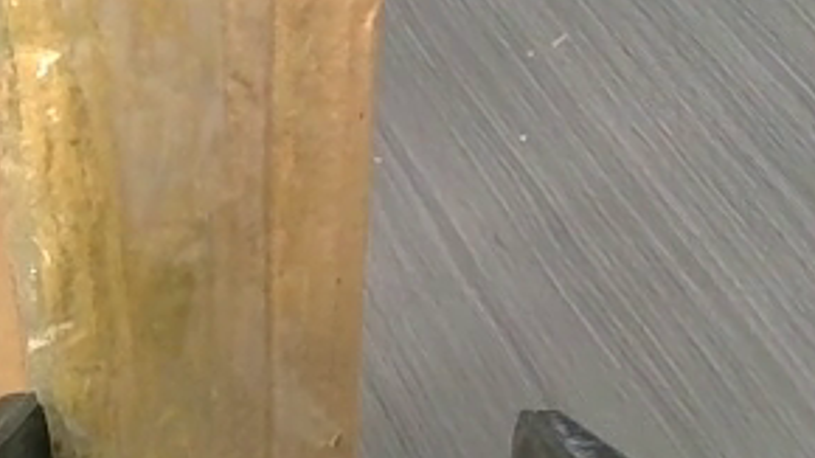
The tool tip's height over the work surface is 11.9in.
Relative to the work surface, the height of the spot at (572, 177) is 0.0in.
